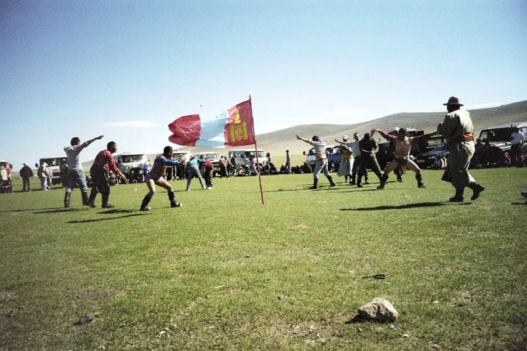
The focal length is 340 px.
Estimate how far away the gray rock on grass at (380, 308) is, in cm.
252.0
